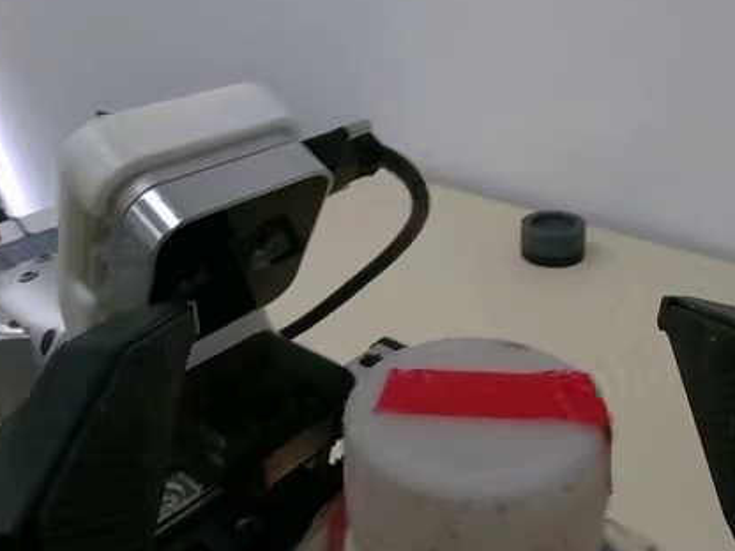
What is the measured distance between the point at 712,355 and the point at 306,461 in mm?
96

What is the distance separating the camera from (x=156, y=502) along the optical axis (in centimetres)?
8.4

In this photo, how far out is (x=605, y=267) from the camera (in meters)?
0.647

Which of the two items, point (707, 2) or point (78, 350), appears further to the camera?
point (707, 2)

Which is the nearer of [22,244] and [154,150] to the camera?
[154,150]

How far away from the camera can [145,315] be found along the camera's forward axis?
9.1 centimetres

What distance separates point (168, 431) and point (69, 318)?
7.8 centimetres

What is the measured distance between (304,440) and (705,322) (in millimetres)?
92

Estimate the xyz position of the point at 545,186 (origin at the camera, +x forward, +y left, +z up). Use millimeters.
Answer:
(743, -189, 95)

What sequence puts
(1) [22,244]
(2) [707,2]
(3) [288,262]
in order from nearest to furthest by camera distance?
1. (3) [288,262]
2. (2) [707,2]
3. (1) [22,244]

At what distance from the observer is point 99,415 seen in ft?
0.228

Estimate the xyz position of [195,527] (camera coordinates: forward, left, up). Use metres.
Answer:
(0.148, 0.036, -0.053)

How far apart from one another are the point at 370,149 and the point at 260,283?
0.045 m

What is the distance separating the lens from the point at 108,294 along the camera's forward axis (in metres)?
0.137

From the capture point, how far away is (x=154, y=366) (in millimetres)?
85

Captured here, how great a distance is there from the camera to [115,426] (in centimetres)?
7.3

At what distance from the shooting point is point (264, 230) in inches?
5.54

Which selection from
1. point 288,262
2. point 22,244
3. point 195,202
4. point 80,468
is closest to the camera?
point 80,468

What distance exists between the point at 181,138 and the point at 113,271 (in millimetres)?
28

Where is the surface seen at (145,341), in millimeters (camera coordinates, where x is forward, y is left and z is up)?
(83, 26, -8)

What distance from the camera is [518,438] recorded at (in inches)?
3.61
